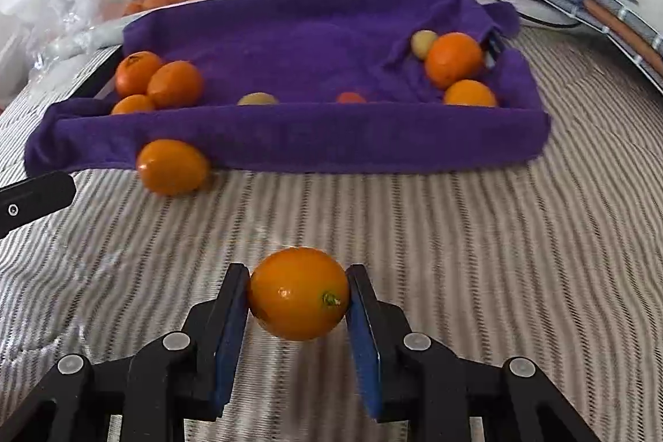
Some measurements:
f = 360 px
Prompt: narrower than 1.3cm, the orange located at [298, 293]? Reply YES or NO.
Response: NO

Prompt: In this image, which is closer: the orange located at [298, 293] or the purple towel located at [313, 38]?
Response: That would be the orange.

